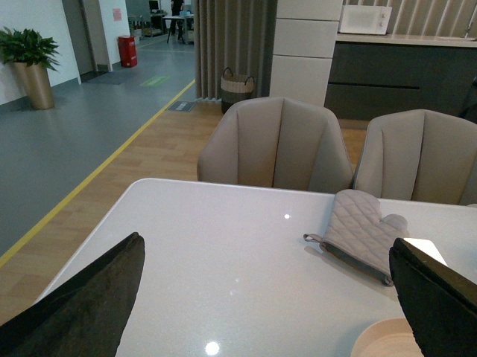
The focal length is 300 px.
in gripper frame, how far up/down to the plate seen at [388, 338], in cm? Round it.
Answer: Down: 34 cm.
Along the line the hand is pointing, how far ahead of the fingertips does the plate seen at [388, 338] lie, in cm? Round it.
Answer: 18 cm.
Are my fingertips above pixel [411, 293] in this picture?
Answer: Yes.
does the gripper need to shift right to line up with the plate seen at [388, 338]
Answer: Yes.
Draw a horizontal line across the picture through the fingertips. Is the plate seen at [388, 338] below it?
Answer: Yes.
